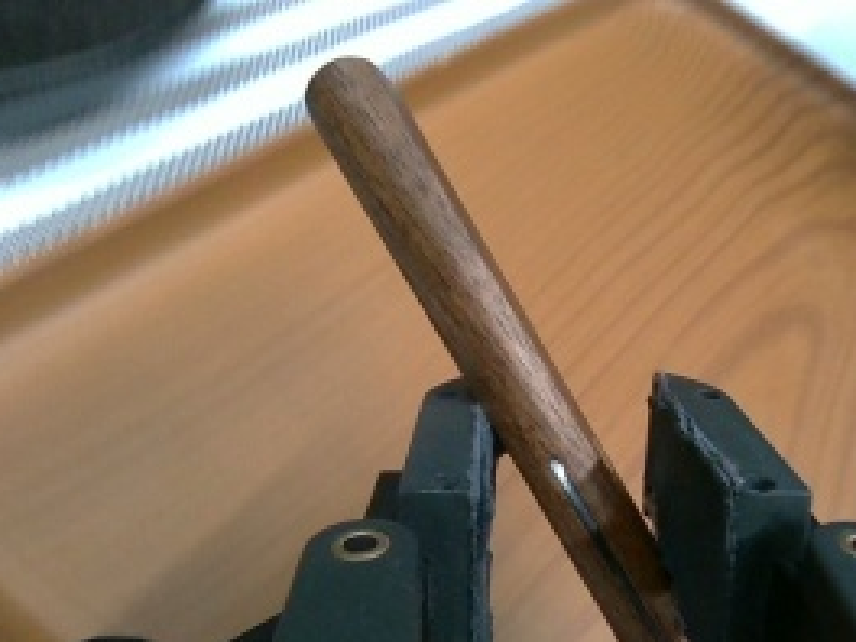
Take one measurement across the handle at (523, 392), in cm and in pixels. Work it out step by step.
True span ~ 1.1 cm
Opposite edges: (486, 414), (559, 372)
Span in pixels = sqrt((559 - 486)**2 + (414 - 372)**2) = 84 px
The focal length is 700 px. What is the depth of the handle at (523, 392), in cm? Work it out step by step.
Depth = focal length * true span / span in pixels = 700 * 1.1 / 84 = 9.2 cm
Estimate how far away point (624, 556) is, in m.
0.089
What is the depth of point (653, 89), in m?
0.285
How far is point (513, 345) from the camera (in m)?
0.088
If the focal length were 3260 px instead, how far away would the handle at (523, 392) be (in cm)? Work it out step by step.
Depth = focal length * true span / span in pixels = 3260 * 1.1 / 84 = 42.7 cm
